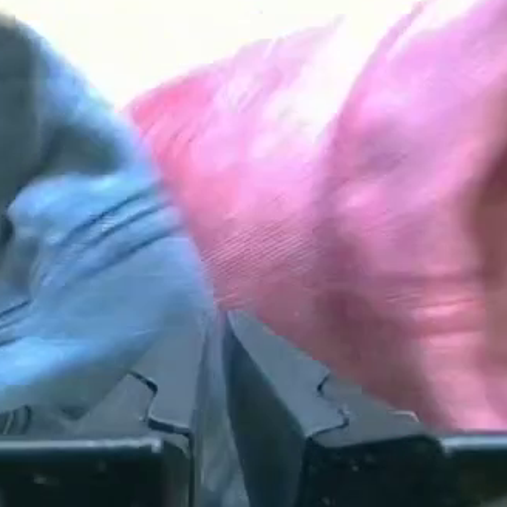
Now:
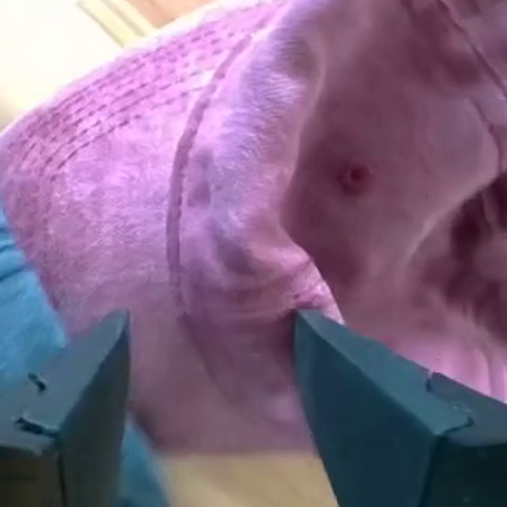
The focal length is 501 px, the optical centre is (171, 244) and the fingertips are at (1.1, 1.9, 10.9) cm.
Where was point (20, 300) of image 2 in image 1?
[173, 262]
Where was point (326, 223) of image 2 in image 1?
[486, 219]
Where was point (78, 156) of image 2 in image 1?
[217, 124]
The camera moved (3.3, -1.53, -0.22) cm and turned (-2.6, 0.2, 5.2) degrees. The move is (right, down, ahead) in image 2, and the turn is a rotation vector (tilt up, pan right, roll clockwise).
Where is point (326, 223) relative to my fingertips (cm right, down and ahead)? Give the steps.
Same point in image 1: (486, 219)
Lens distortion: small
Without the rotation = (486, 219) rotated by (2.6, -0.2, -5.2) degrees = (480, 168)
Shift in x = 480 - 326 = 154 px
Pixels from centre = 480 - 171 = 309 px
Depth = (focal length * move right - pixels from centre * move ahead) / shift = (501 * 3.3 - 309 * (-0.22)) / 154 = (1653.3 - (-67.98)) / 154 = 1721.28 / 154 = 11.2 cm
Right of the camera = (x - centre x) * depth / focal length = (326 - 171) * 11.2 / 501 = 3.5 cm
Down from the camera = (y - centre y) * depth / focal length = (223 - 244) * 11.2 / 501 = -0.5 cm
From the fingertips = (right, down, depth) - fingertips = (3.5, -0.5, 11.2) - (1.1, 1.9, 10.9) = (2.4, -2.4, 0.3) cm
Between the fingers? no
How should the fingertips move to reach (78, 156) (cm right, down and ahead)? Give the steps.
Same point in image 1: (217, 124)
Lens distortion: small
Without the rotation = (217, 124) rotated by (2.6, -0.2, -5.2) degrees = (204, 96)
Shift in x = 204 - 78 = 126 px
Pixels from centre = 204 - 171 = 33 px
Depth = (focal length * move right - pixels from centre * move ahead) / shift = (501 * 3.3 - 33 * (-0.22)) / 126 = (1653.3 - (-7.26)) / 126 = 1660.56 / 126 = 13.2 cm
Right of the camera = (x - centre x) * depth / focal length = (78 - 171) * 13.2 / 501 = -2.5 cm
Down from the camera = (y - centre y) * depth / focal length = (156 - 244) * 13.2 / 501 = -2.3 cm
From the fingertips = (right, down, depth) - fingertips = (-2.5, -2.3, 13.2) - (1.1, 1.9, 10.9) = (-3.6, -4.2, 2.3) cm
Between the fingers? no
